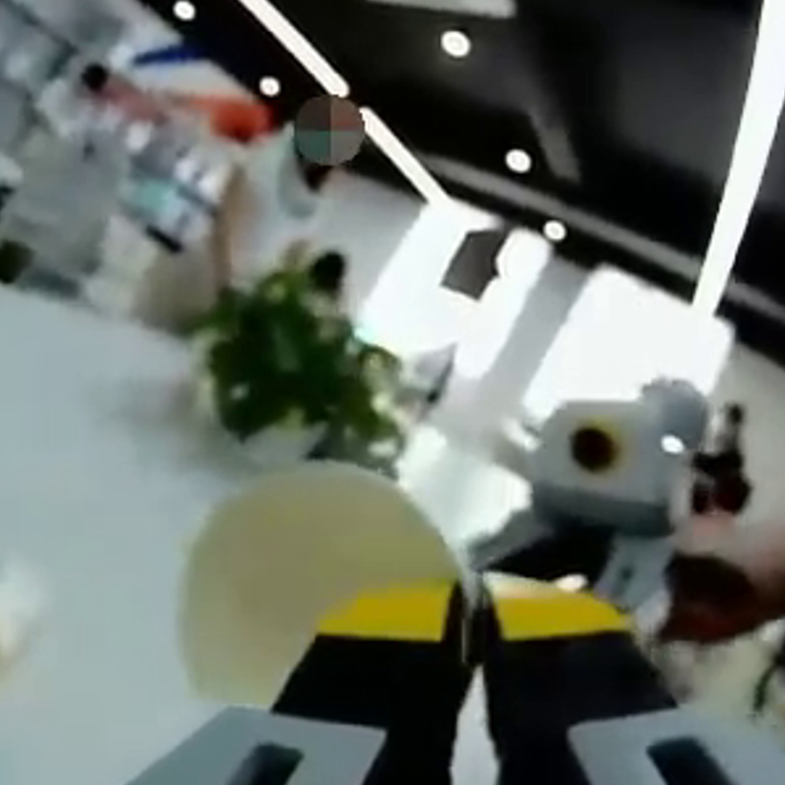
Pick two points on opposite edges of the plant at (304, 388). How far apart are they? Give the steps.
Physical span ≈ 37.0 cm
Edges: (216, 304), (382, 461)
Span in pixels = sqrt((382 - 216)^2 + (461 - 304)^2) = 228 px
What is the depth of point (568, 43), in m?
2.83
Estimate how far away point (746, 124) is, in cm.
215.6
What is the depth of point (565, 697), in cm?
7.0
